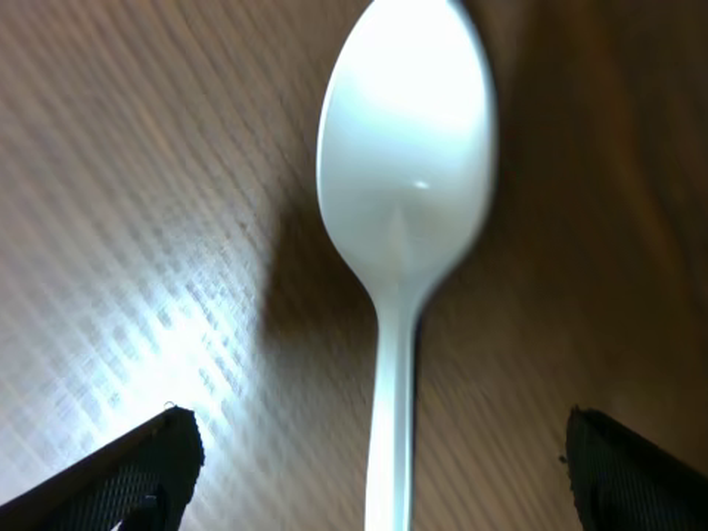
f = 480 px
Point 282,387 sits 12.4 cm from the camera.
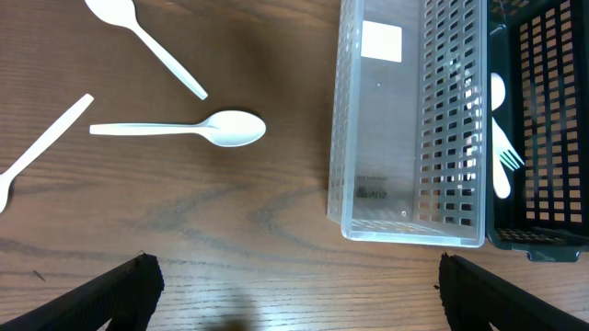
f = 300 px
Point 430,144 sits 32.6 cm from the camera.
